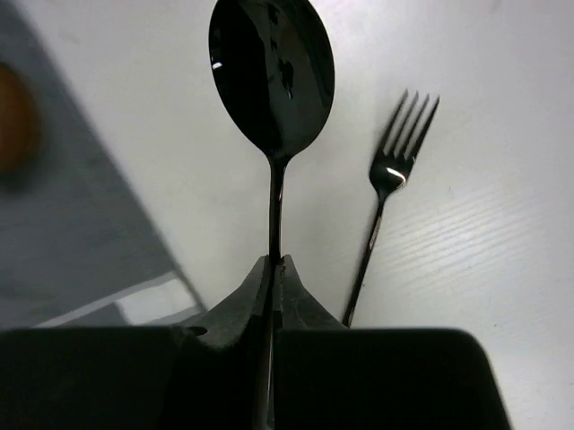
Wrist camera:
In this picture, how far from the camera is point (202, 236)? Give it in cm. 23.7 cm
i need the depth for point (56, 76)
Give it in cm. 21.2 cm
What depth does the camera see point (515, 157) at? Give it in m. 0.206 m
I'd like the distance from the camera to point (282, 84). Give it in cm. 10.6 cm
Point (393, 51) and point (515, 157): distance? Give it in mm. 95 mm
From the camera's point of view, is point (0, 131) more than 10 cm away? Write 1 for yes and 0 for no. 1
